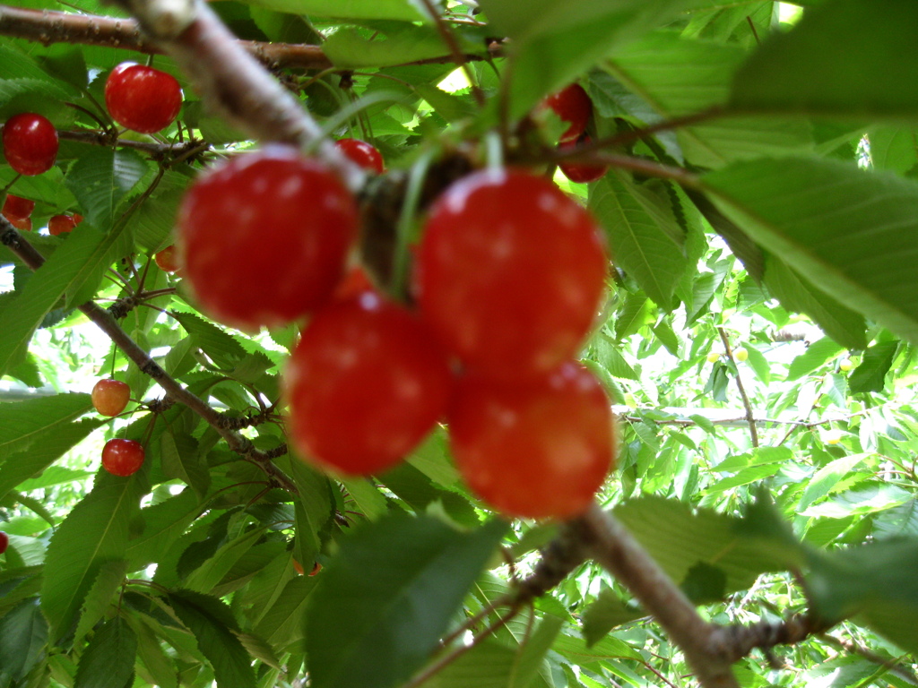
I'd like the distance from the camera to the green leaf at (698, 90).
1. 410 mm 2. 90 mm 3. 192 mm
3
